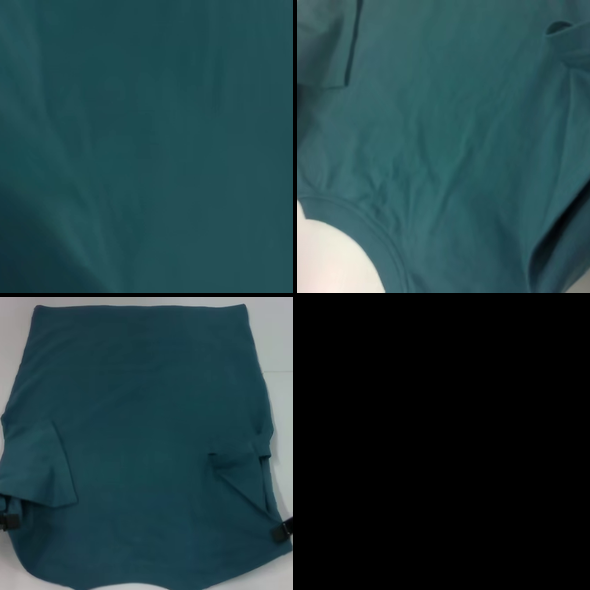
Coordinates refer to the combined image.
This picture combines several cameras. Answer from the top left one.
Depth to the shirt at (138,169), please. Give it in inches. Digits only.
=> 13.2
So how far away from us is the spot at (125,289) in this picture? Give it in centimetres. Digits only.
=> 29.8
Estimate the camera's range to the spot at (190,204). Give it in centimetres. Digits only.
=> 36.7
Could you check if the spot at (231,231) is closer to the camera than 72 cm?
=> Yes
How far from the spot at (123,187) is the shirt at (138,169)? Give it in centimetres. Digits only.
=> 1.7
